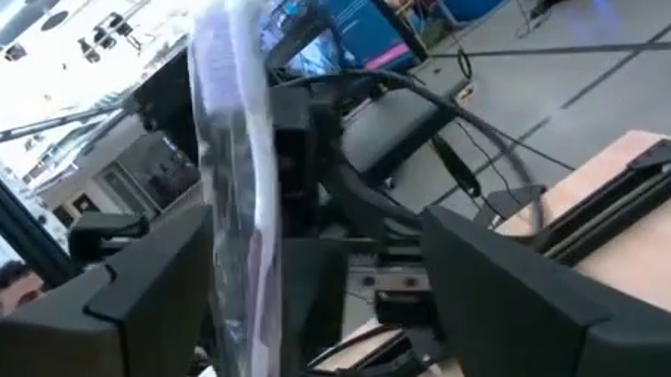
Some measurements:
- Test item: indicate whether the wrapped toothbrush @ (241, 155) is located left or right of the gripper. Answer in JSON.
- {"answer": "left"}
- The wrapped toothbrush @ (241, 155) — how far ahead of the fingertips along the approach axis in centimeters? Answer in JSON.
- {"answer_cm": 2.7}
